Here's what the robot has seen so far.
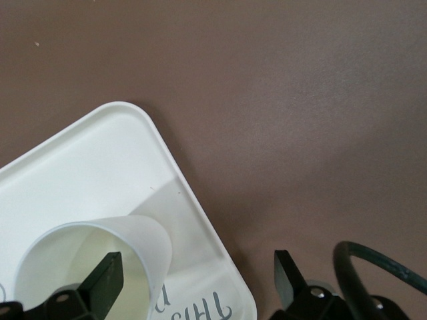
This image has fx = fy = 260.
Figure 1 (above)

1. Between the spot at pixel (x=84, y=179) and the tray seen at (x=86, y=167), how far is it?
1.1 cm.
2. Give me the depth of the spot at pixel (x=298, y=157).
21.0 cm.
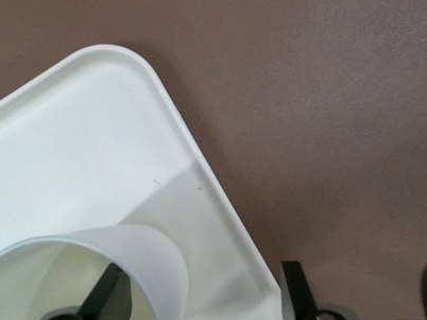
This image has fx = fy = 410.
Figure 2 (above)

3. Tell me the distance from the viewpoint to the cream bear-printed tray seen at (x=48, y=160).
23.0 cm.
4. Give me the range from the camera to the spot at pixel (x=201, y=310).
22.0 cm.
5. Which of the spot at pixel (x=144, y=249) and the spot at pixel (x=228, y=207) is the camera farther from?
The spot at pixel (x=228, y=207).
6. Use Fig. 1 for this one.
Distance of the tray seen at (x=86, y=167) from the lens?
22.2 cm.
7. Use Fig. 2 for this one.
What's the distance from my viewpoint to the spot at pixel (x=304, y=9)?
20.8 cm.
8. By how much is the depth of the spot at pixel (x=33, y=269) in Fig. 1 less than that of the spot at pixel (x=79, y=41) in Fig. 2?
8.4 cm.
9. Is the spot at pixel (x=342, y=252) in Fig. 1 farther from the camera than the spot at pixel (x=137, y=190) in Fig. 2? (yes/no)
No.
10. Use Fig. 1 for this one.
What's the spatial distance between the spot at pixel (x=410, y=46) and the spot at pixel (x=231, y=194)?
18.7 cm.
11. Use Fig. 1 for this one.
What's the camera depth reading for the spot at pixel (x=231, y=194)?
21.3 cm.
